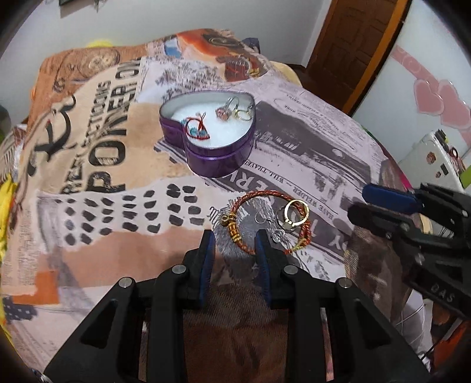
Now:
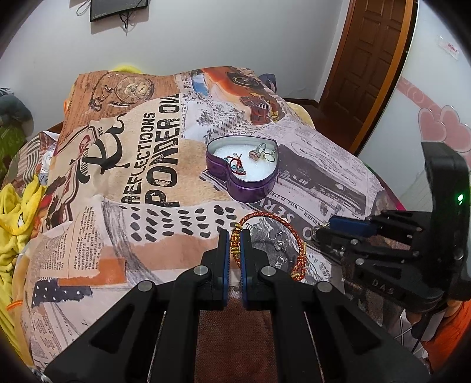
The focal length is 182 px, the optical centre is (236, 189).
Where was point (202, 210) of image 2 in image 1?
[152, 192]
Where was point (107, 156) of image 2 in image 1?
[54, 139]
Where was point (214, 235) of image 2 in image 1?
[165, 229]
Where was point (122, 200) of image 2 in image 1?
[61, 191]
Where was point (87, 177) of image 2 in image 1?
[34, 168]
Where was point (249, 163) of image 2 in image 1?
[217, 124]
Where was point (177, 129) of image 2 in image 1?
[133, 94]
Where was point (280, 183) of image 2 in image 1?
[259, 148]
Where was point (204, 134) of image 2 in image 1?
[162, 95]
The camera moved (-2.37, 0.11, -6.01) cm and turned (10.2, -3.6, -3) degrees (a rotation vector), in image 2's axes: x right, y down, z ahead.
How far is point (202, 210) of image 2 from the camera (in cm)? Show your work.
Match in image 1: (152, 192)
Lens distortion: too large to triangulate
Estimated depth ≈ 20.3 cm
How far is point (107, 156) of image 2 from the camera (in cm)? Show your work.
Match in image 1: (54, 139)
Lens distortion: too large to triangulate
Estimated depth ≈ 21.1 cm
